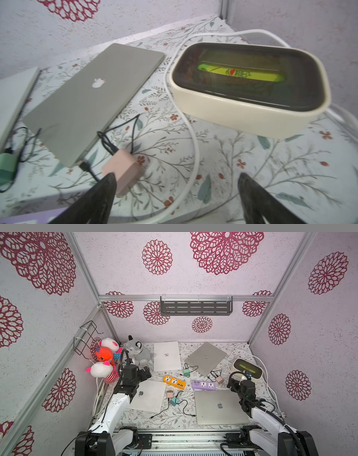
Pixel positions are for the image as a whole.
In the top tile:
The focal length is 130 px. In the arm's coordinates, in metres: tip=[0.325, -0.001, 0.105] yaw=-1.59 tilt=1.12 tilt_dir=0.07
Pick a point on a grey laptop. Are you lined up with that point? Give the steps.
Grey laptop: pixel (87, 97)
Spot straight below the gripper: (190, 194)
Error right in the image ≈ -0.228 m
Error up in the image ≈ 0.179 m
Image right, in the arm's axes = (cos(yaw), sin(yaw)) = (cos(-1.59), sin(-1.59)) = (-0.019, -1.000)
Image up, in the arm's axes = (-sin(yaw), cos(yaw)) = (1.000, -0.019)
Move = error right × image right + error up × image up = -0.228 × (-0.019, -1.000) + 0.179 × (1.000, -0.019) = (0.183, 0.225) m
New position = tip + move = (0.325, -0.001) + (0.183, 0.225) = (0.508, 0.224) m
Length of the move = √(0.183² + 0.225²) = 0.290 m
Lined up (within 0.02 m)? 0.290 ≥ 0.02, so no
